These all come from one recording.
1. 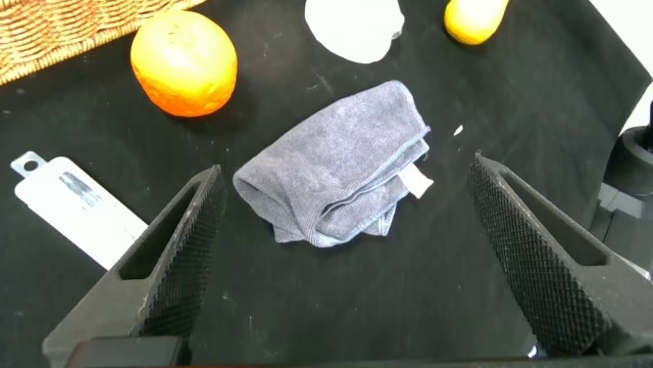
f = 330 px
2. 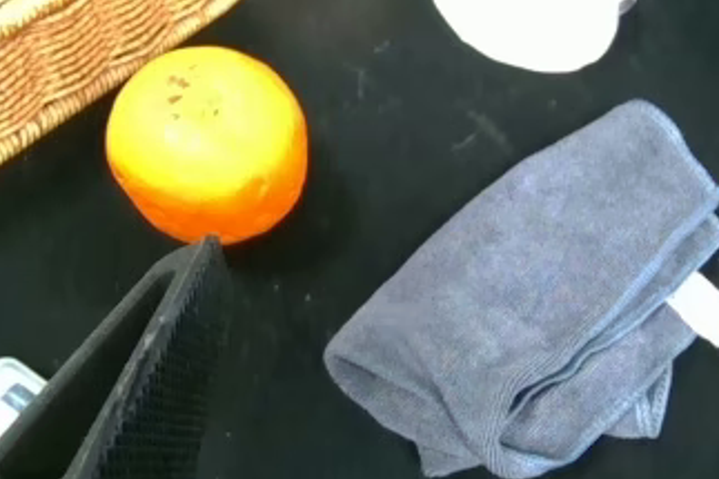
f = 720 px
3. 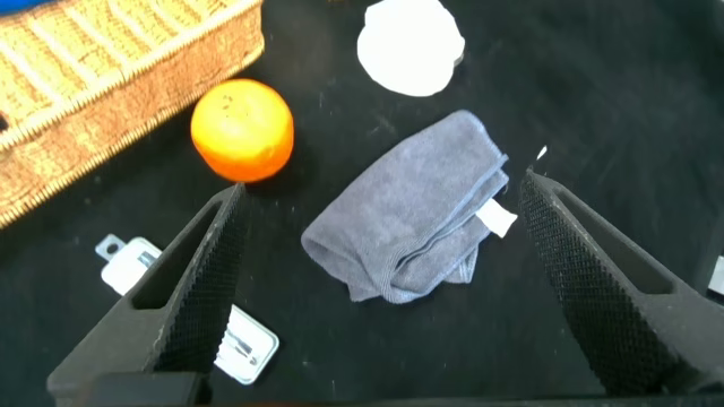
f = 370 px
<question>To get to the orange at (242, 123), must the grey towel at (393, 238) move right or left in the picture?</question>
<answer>left</answer>
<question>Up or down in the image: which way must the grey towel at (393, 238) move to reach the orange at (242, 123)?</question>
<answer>up</answer>
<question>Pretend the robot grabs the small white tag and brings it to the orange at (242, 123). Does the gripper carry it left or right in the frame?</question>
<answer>left</answer>
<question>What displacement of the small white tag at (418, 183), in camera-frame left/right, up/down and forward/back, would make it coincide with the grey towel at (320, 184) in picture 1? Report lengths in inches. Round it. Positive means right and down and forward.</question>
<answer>-4, +0, -2</answer>
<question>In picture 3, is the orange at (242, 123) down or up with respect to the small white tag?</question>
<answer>up</answer>
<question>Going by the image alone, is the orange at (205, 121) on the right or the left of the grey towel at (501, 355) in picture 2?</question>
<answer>left</answer>
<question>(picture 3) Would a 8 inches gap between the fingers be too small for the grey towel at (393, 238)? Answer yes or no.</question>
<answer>no</answer>
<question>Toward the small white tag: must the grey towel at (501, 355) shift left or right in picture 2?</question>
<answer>right</answer>
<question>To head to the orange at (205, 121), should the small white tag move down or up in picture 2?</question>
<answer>up</answer>
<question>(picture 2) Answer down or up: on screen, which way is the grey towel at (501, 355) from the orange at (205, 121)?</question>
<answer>down</answer>
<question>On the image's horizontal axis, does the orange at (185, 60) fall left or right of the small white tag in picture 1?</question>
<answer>left</answer>
